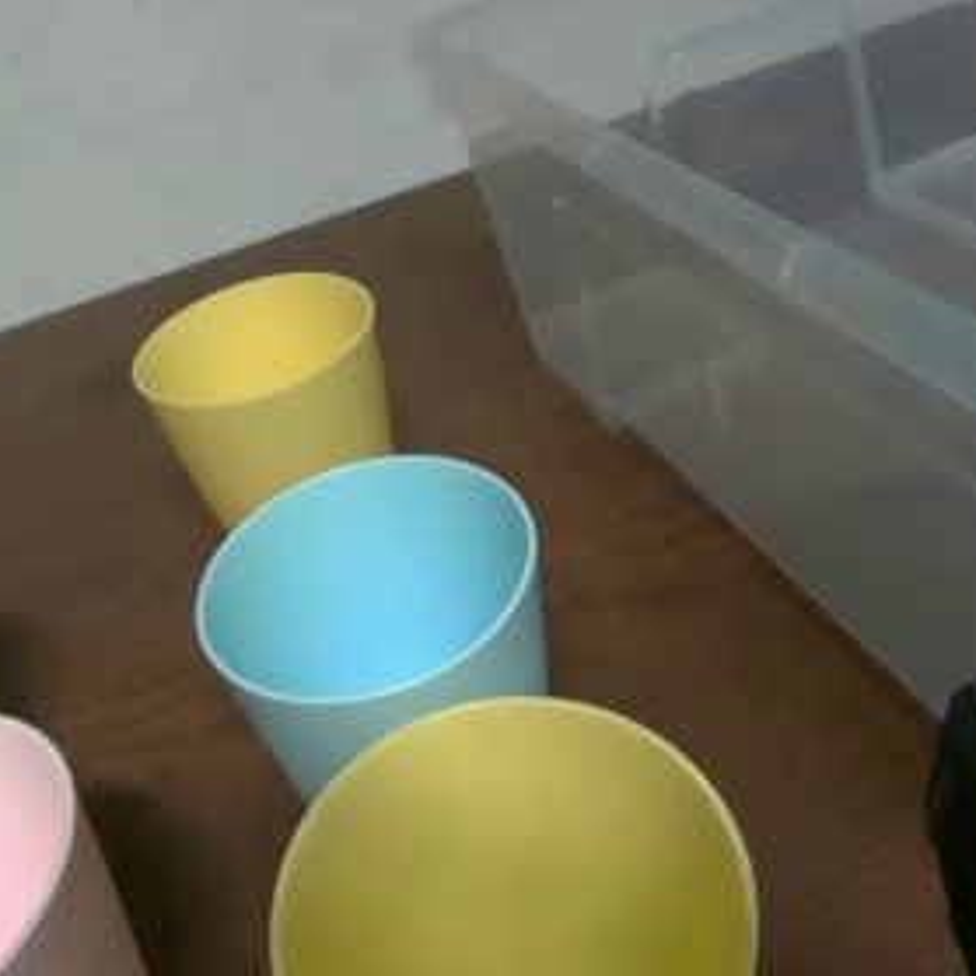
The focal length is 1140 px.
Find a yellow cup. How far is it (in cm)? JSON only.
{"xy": [515, 848], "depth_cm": 22.4}
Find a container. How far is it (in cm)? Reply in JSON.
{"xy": [851, 117], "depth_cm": 45.8}
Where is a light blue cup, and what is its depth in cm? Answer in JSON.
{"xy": [369, 613], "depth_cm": 31.0}
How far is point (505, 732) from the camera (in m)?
0.213
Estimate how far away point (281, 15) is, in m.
0.616
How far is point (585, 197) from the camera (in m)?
0.312
